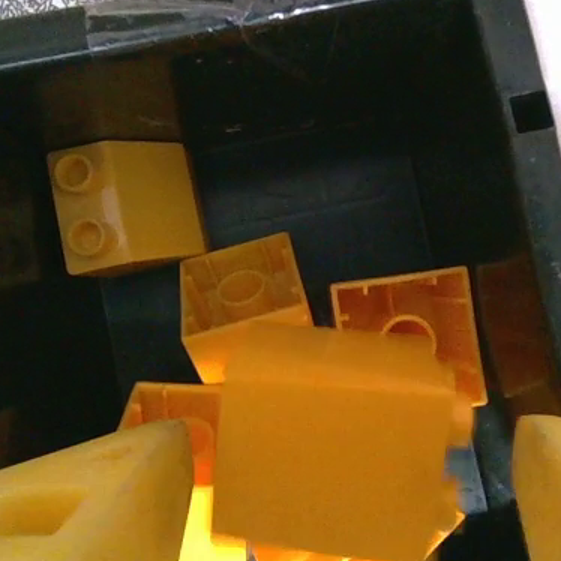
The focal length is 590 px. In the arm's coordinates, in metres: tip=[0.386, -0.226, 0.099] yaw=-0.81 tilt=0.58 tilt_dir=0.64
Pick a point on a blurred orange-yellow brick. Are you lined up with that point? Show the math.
Blurred orange-yellow brick: pixel (329, 440)
Spot straight below the gripper: (344, 423)
Error right in the picture ≈ -0.003 m
Error up in the picture ≈ -0.003 m
Picture right, in the arm's axes = (cos(yaw), sin(yaw)) = (cos(-0.81), sin(-0.81)) = (0.689, -0.724)
Picture up, in the arm's axes = (-sin(yaw), cos(yaw)) = (0.724, 0.689)
Move = error right × picture right + error up × picture up = -0.003 × (0.689, -0.724) + (-0.003) × (0.724, 0.689) = (-0.004, 0.000) m
Target = tip + move = (0.386, -0.226) + (-0.004, 0.000) = (0.382, -0.226) m
Distance to move = √((-0.004)² + 0.000²) = 0.004 m
Lined up (within 0.02 m)? 0.004 < 0.02, so yes
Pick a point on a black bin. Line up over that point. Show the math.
Black bin: pixel (306, 65)
Spot straight below the gripper: (344, 423)
Error right in the picture ≈ -0.006 m
Error up in the picture ≈ 0.073 m
Picture right, in the arm's axes = (cos(yaw), sin(yaw)) = (cos(-0.81), sin(-0.81)) = (0.689, -0.724)
Picture up, in the arm's axes = (-sin(yaw), cos(yaw)) = (0.724, 0.689)
Move = error right × picture right + error up × picture up = -0.006 × (0.689, -0.724) + 0.073 × (0.724, 0.689) = (0.049, 0.055) m
Target = tip + move = (0.386, -0.226) + (0.049, 0.055) = (0.435, -0.171) m
Distance to move = √(0.049² + 0.055²) = 0.074 m
Lined up already (within 0.02 m)? 0.074 ≥ 0.02, so no
